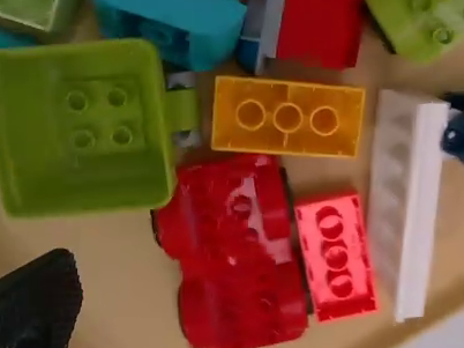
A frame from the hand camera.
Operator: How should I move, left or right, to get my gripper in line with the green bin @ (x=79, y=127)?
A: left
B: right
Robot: A
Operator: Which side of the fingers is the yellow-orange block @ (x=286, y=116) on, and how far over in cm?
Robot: 0.4 cm left.
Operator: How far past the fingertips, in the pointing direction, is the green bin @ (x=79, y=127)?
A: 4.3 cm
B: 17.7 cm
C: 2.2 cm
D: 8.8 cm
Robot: D
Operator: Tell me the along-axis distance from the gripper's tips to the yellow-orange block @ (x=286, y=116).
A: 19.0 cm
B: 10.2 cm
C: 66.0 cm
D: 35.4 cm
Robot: B
